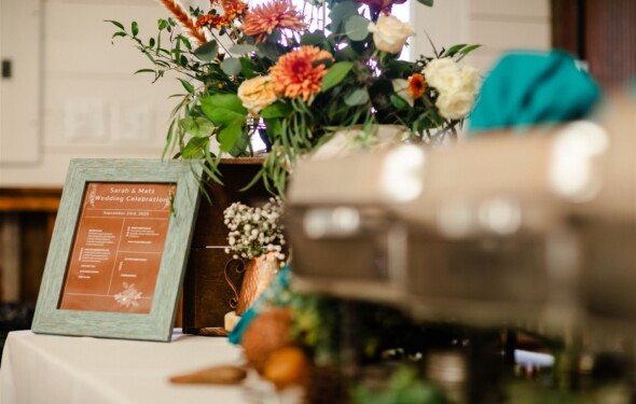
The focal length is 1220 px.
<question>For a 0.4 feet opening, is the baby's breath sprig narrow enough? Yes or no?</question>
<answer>Yes</answer>
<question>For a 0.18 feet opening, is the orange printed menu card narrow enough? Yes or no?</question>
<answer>No</answer>
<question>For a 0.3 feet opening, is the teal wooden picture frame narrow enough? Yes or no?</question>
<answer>No</answer>
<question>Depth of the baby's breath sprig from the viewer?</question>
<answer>5 feet</answer>
